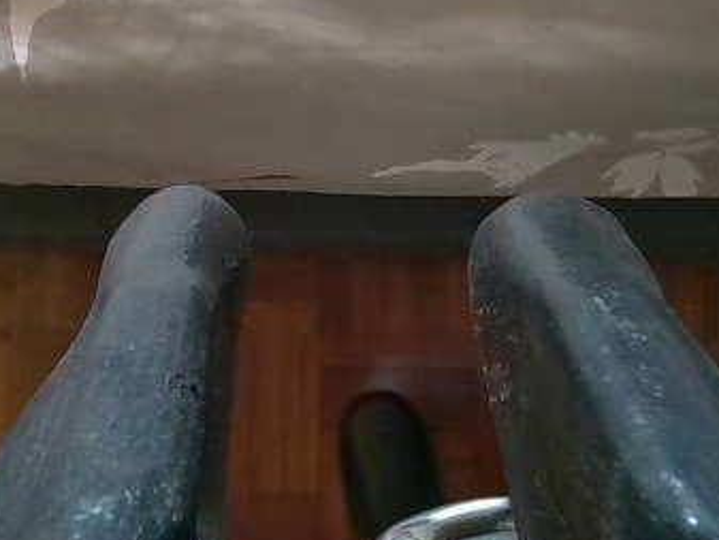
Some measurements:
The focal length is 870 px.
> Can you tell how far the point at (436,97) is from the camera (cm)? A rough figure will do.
Approximately 28 centimeters.
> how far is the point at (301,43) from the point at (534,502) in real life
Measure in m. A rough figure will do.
Approximately 0.20 meters.
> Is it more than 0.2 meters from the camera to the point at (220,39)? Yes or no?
Yes.
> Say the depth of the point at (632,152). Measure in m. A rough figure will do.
Approximately 0.34 meters.
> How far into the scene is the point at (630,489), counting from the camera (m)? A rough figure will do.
Approximately 0.06 meters.
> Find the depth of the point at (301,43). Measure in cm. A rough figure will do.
Approximately 26 centimeters.
